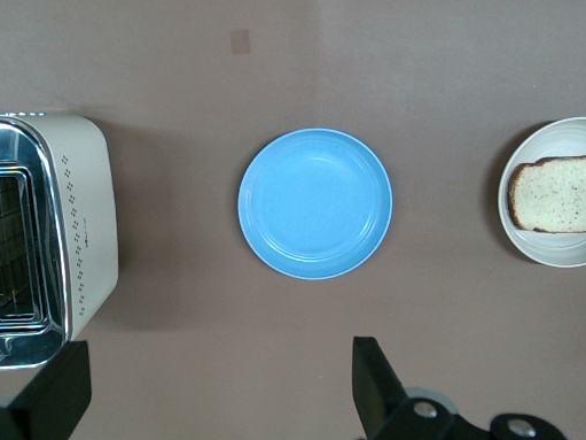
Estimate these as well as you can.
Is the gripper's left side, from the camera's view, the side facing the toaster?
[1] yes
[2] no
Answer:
1
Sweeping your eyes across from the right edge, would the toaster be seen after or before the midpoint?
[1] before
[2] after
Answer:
2
